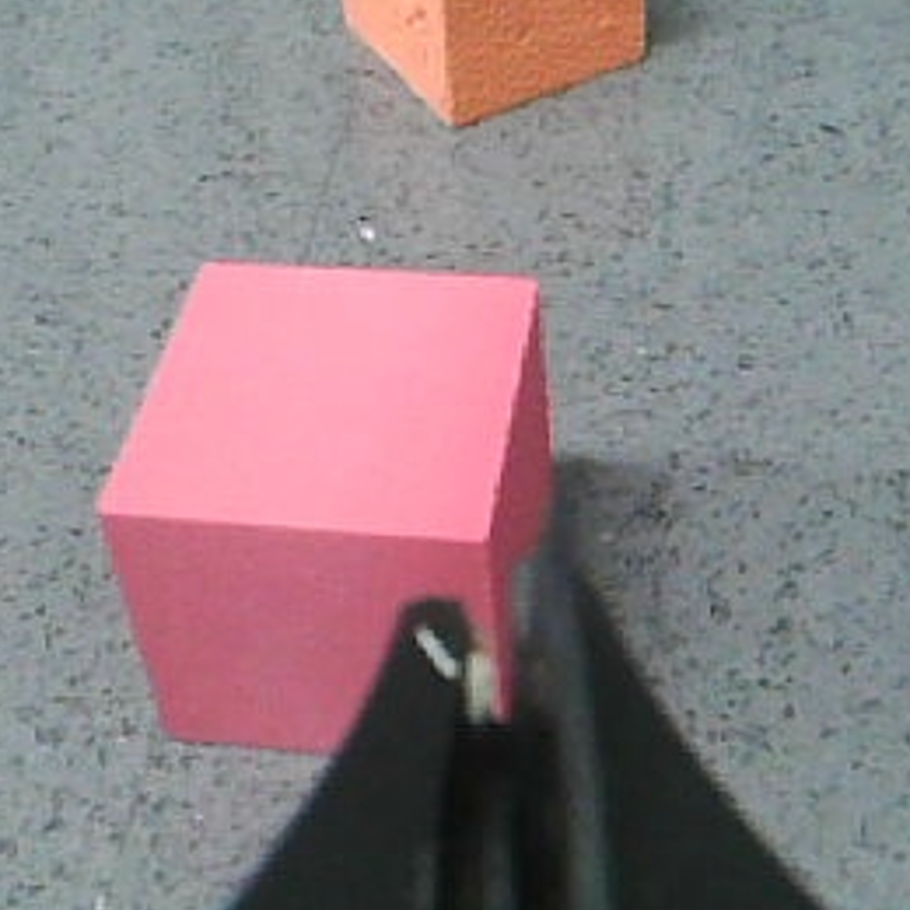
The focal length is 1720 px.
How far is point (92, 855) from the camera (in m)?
0.288
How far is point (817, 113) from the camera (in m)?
0.435
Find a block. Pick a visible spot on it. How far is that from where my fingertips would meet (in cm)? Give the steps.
Where the fingertips would meet: at (516, 726), depth ≈ 11.7 cm
Block: at (337, 442), depth ≈ 27.4 cm
Ahead = object depth − fingertip depth = 27.4 − 11.7 = 15.7 cm
Right of the fingertips ≈ -2.4 cm
Down from the fingertips ≈ -0.2 cm
Straight-line distance = √(ahead² + right² + down²) = √(15.7² + (-2.4)² + (-0.2)²) = 15.9 cm
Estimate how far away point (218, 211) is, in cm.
42.1
